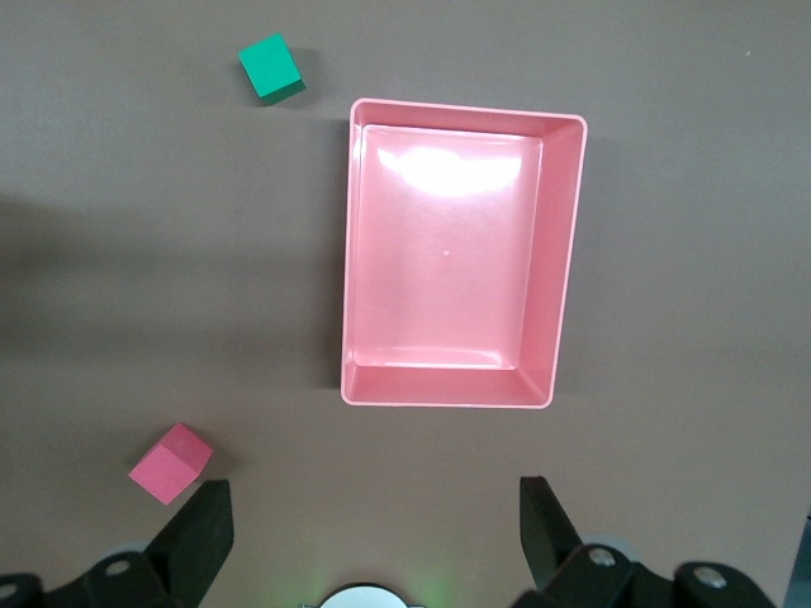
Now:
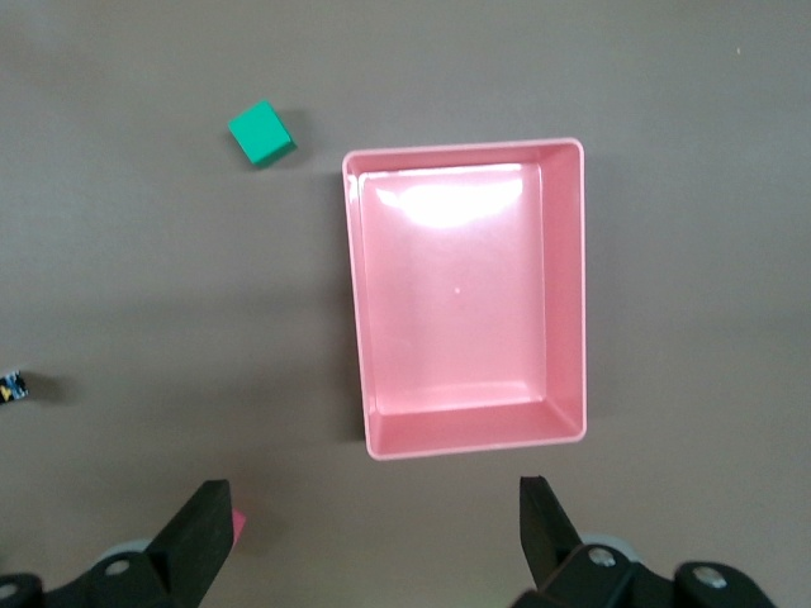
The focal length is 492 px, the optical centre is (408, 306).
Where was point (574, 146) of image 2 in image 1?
[579, 123]
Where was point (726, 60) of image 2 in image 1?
[735, 61]
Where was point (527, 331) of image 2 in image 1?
[508, 301]
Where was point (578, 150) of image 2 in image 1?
[582, 128]
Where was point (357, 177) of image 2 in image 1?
[363, 127]
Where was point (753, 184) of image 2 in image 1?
[740, 187]
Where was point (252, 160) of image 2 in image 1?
[259, 94]
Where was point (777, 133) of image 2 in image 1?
[770, 141]
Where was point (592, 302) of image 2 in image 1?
[573, 280]
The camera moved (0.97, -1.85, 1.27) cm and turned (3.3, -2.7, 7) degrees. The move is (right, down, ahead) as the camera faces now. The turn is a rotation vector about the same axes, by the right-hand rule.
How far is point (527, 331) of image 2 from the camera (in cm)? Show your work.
Match in image 1: (508, 301)
Lens distortion: small
With the camera's turn undone = (508, 301) rotated by (-3.3, 2.7, -7) degrees = (533, 316)
Disparity in y = 316 - 331 = -15 px
Pixels from centre = 316 - 306 = 10 px
Depth = (focal length * move down - pixels from centre * move ahead) / disparity = (492 * (-1.85) - 10 * 1.27) / (-15) = (-910.2 - 12.7) / (-15) = -922.9 / (-15) = 61.5 cm
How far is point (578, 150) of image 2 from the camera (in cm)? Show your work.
Match in image 1: (582, 128)
Lens distortion: small
With the camera's turn undone = (582, 128) rotated by (-3.3, 2.7, -7) degrees = (583, 136)
Disparity in y = 136 - 150 = -14 px
Pixels from centre = 136 - 306 = -170 px
Depth = (focal length * move down - pixels from centre * move ahead) / disparity = (492 * (-1.85) - (-170) * 1.27) / (-14) = (-910.2 - (-215.9)) / (-14) = -694.3 / (-14) = 49.6 cm
